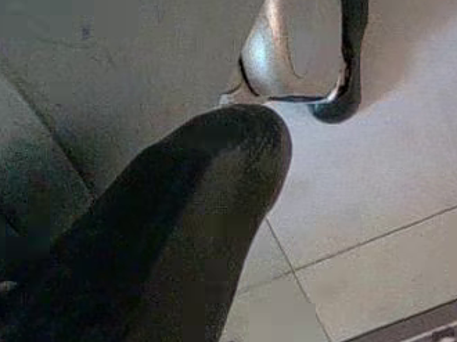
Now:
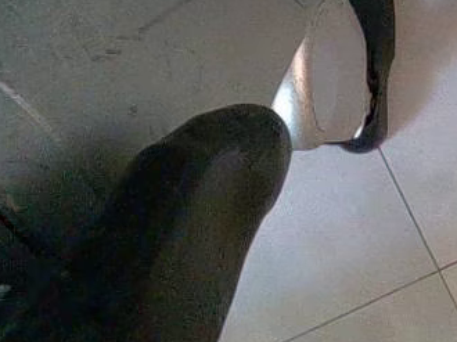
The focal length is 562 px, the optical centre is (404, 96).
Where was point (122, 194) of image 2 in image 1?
on the gripper
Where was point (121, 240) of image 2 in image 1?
on the gripper
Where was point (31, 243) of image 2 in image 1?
on the gripper
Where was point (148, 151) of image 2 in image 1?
on the gripper
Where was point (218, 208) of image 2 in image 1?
on the gripper
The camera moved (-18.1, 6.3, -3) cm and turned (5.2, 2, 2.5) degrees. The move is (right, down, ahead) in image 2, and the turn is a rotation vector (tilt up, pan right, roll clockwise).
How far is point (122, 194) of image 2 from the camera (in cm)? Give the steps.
Same point in image 1: it moves with the camera, so can't triangulate
Depth by eye ≈ 6.7 cm
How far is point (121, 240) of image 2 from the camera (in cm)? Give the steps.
Same point in image 1: it moves with the camera, so can't triangulate
Depth by eye ≈ 6.1 cm
